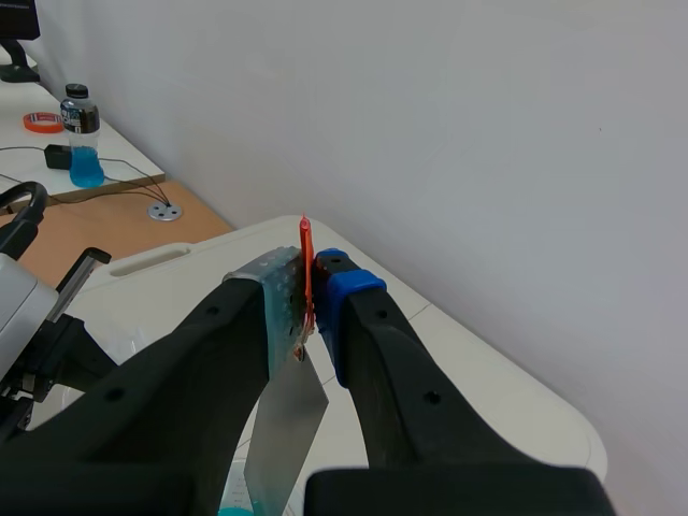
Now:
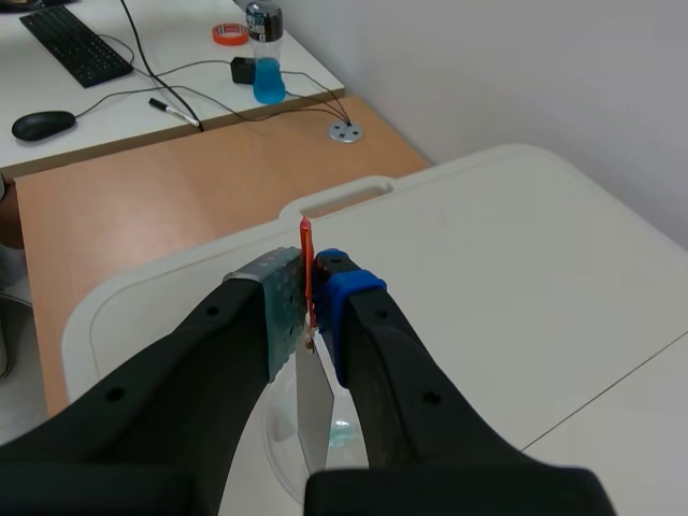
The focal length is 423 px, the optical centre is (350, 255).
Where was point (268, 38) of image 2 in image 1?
[83, 130]
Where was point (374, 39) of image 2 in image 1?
[187, 134]
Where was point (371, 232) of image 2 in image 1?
[170, 284]
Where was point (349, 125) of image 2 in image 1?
[169, 206]
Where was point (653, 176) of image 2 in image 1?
[385, 234]
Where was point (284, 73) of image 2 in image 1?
[102, 160]
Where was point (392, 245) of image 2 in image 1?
[188, 292]
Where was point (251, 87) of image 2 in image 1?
[67, 172]
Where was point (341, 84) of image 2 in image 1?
[161, 171]
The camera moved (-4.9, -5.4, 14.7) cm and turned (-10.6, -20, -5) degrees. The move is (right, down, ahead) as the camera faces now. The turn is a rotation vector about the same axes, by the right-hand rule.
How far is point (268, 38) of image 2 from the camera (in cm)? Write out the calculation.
Same point in image 1: (83, 130)
Lens distortion: small
Without the rotation = (83, 130) rotated by (10.6, 20, 5) degrees = (260, 47)
Parallax in y = 47 - 38 = 9 px, too small to triangulate
Depth ≈ 81.3 cm
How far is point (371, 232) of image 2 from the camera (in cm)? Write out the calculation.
Same point in image 1: (170, 284)
Lens distortion: small
Without the rotation = (170, 284) rotated by (10.6, 20, 5) degrees = (329, 197)
Parallax in x = 329 - 371 = -42 px
Pixels from centre = 329 - 350 = -21 px
Depth = (focal length · move right - pixels from centre · move ahead) / parallax = (423 · (-4.9) - (-21) · 14.7) / (-42) = (-2072.7 - (-308.7)) / (-42) = -1764 / (-42) = 42.0 cm
